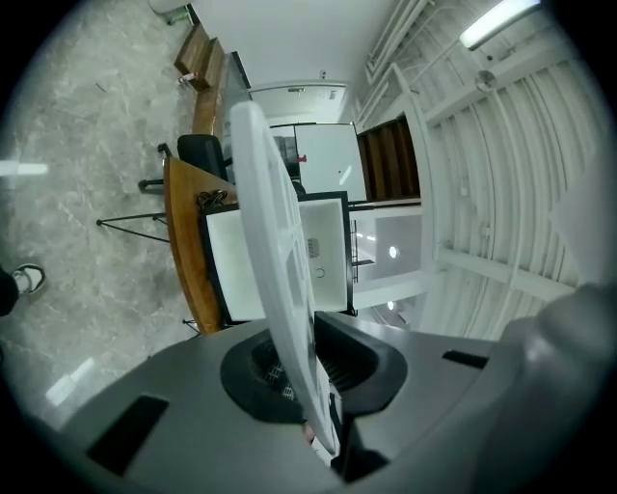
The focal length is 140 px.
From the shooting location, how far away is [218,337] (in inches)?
2.55

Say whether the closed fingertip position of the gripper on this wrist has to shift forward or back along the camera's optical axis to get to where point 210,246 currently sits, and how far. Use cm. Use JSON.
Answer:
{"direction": "forward", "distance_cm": 29.7}

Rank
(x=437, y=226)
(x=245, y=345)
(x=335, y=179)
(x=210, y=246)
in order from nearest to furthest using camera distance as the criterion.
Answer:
(x=245, y=345), (x=210, y=246), (x=437, y=226), (x=335, y=179)

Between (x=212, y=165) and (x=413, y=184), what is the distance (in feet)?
7.581

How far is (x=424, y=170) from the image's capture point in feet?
4.548

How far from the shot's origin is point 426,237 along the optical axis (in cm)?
158.7

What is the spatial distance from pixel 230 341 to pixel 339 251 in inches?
17.10

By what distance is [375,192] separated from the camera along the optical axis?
2.235 metres

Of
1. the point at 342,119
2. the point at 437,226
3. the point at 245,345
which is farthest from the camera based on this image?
the point at 342,119

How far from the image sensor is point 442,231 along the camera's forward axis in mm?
1418

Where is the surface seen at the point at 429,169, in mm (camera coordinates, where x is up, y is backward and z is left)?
(891, -1315, -1419)

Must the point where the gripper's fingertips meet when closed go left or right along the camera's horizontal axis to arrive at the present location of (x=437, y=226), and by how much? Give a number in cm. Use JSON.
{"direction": "right", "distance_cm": 153.1}

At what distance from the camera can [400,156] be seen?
71.34 inches

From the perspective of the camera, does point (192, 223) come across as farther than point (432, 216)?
No

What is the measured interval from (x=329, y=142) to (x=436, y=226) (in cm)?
178.6

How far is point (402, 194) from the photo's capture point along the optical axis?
77.31 inches

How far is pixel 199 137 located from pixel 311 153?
1.487 meters

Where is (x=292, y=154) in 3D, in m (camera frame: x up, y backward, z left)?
(1.418, -2.076, 0.263)

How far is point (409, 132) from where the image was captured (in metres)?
1.575

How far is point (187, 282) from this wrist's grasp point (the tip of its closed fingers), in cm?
39.1

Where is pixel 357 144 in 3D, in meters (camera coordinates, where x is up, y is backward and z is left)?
(1.458, -1.811, -0.694)

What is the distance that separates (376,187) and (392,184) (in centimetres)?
27.6

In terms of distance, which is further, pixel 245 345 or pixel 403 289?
pixel 403 289

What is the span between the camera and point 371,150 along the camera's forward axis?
2068mm

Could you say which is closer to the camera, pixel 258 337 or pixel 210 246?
pixel 258 337

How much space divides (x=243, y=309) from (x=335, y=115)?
4348 mm

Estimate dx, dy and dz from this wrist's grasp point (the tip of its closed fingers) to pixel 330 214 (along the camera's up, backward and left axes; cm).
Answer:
(15.1, -35.3, -6.0)
